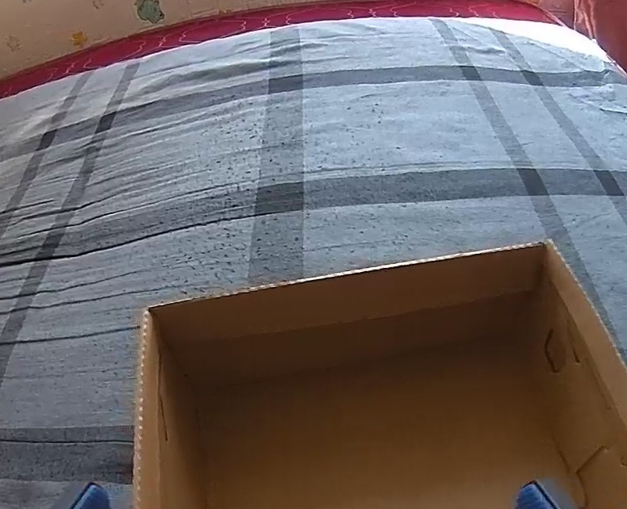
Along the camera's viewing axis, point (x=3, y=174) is 72 cm out.
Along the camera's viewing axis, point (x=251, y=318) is 34 cm out.
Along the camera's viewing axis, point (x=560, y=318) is 32 cm out.
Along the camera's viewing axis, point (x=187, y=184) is 62 cm out.
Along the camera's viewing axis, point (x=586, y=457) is 29 cm out.
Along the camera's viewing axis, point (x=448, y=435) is 35 cm out.
